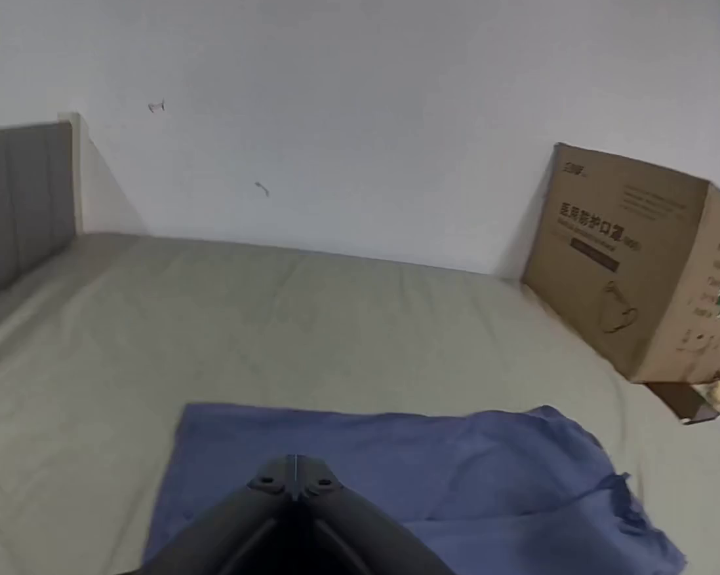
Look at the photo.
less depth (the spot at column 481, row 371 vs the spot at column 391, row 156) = The spot at column 481, row 371.
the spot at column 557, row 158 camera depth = 112.4 centimetres.
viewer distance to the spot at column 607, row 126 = 110.7 centimetres.
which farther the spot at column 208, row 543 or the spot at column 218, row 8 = The spot at column 218, row 8.
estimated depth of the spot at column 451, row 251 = 122.1 centimetres.
